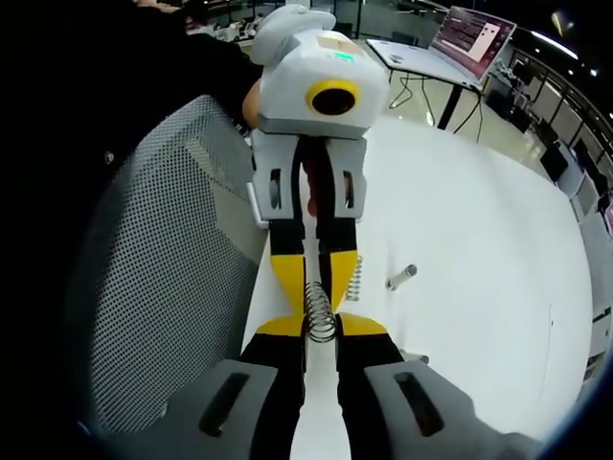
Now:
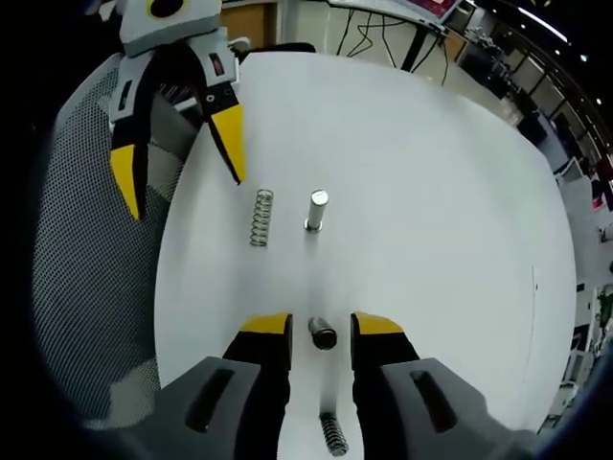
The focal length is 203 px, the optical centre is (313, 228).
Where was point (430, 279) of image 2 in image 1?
[469, 322]
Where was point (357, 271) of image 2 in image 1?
[422, 319]
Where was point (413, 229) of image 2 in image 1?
[459, 285]
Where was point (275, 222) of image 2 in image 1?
[364, 282]
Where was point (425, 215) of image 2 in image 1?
[468, 273]
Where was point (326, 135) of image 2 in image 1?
[396, 206]
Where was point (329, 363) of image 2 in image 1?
hidden
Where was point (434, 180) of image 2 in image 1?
[475, 243]
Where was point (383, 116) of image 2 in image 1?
[437, 185]
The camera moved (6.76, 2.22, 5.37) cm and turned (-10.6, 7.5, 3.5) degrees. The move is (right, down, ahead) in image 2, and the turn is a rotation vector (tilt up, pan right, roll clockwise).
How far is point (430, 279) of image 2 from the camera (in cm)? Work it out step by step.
In image 1: (469, 322)
Lens distortion: too large to triangulate
Estimated depth ≈ 18.4 cm
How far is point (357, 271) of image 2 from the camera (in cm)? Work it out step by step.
In image 1: (422, 319)
Lens distortion: too large to triangulate
Estimated depth ≈ 18.1 cm
